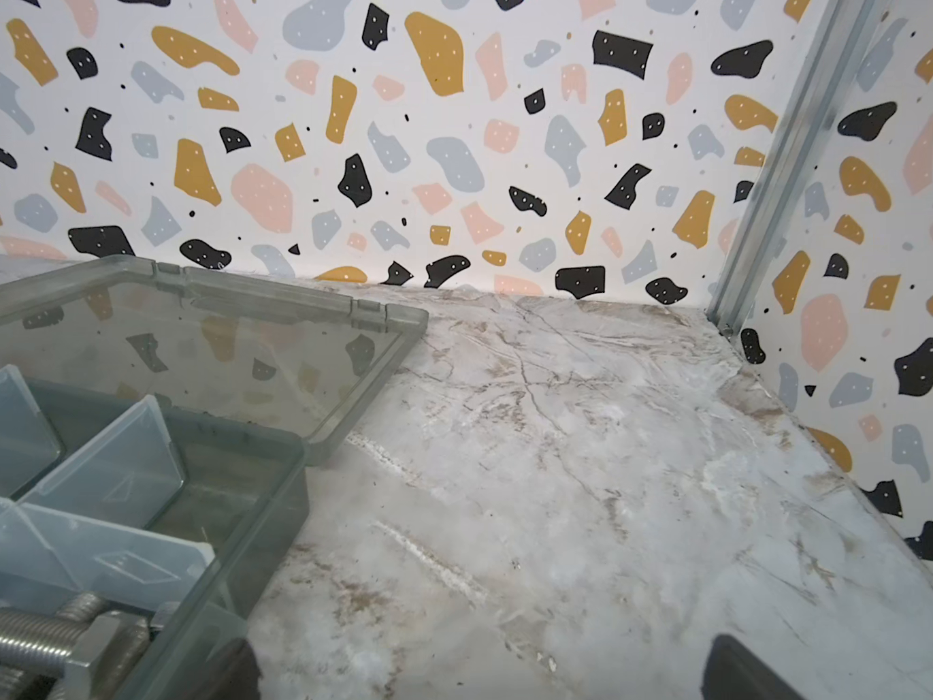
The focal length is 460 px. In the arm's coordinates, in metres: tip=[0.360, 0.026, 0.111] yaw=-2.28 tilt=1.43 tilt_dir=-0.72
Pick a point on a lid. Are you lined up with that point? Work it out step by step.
Lid: at (254, 350)
Going straight down, the gripper lands: below the image
Gap right in the image ≈ -0.163 m
Gap up in the image ≈ 0.259 m
Image right, in the arm's axes = (cos(yaw), sin(yaw)) = (cos(-2.28), sin(-2.28)) = (-0.651, -0.759)
Image up, in the arm's axes = (-sin(yaw), cos(yaw)) = (0.759, -0.651)
Move = gap right * image right + gap up * image up = -0.163 * (-0.651, -0.759) + 0.259 * (0.759, -0.651) = (0.303, -0.045) m
Target = tip + move = (0.360, 0.026) + (0.303, -0.045) = (0.663, -0.019) m
Length of the move = sqrt(0.303^2 + (-0.045)^2) = 0.306 m
Lined up (within 0.02 m)? 0.306 >= 0.02, so no
